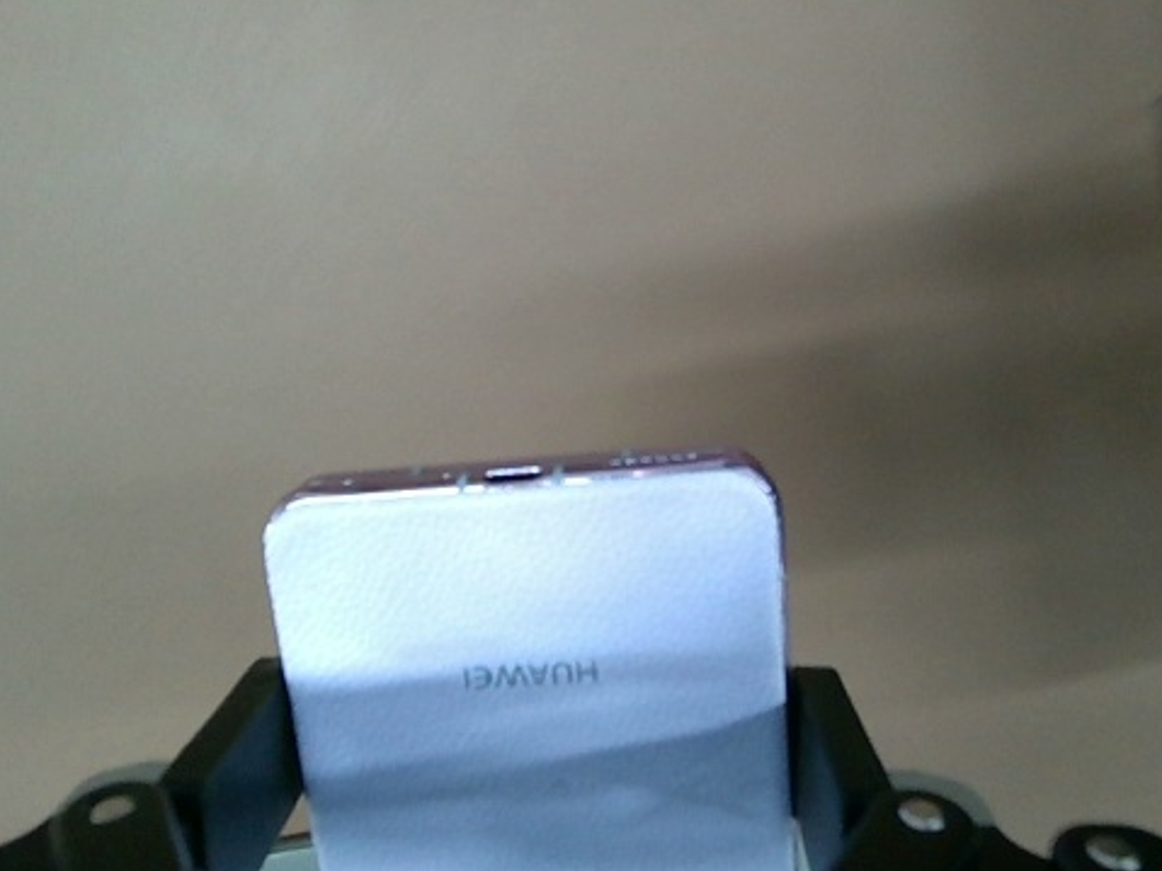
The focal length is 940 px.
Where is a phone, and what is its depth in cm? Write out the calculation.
Location: (532, 646)
Opposite edges: (295, 709), (785, 689)
Size in pixels = sqrt((785 - 295)^2 + (709 - 689)^2) = 490 px
Actual size ≈ 7.3 cm
Depth = focal length * actual size / size in pixels = 940 * 7.3 / 490 = 14.0 cm
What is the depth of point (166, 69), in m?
0.346
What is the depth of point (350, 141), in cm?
35.2
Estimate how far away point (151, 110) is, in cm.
35.0
